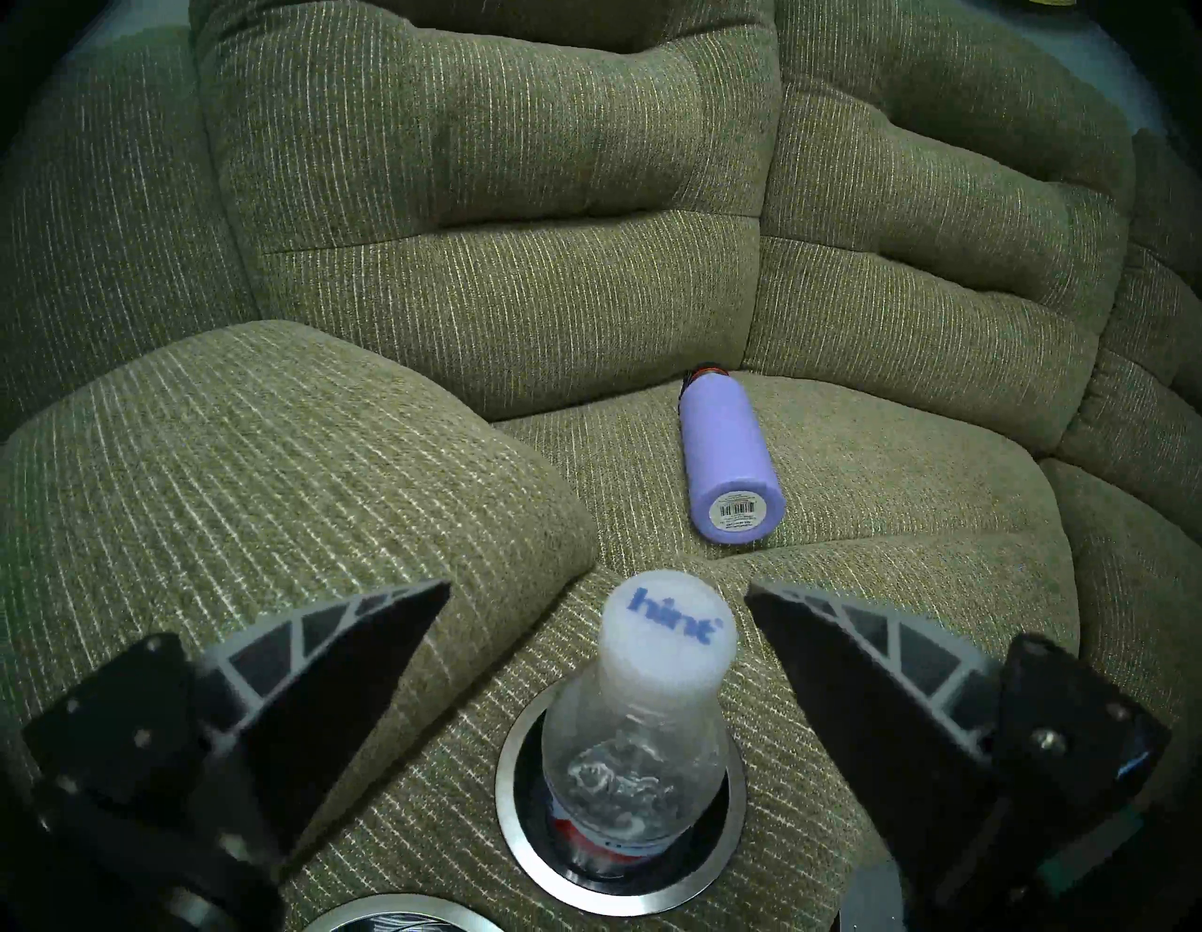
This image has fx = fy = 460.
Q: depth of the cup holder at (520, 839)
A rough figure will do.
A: 16 centimetres
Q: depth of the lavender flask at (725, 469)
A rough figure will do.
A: 35 centimetres
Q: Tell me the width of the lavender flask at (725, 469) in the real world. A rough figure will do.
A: 7 centimetres
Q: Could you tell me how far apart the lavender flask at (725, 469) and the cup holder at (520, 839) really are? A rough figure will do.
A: 27 centimetres
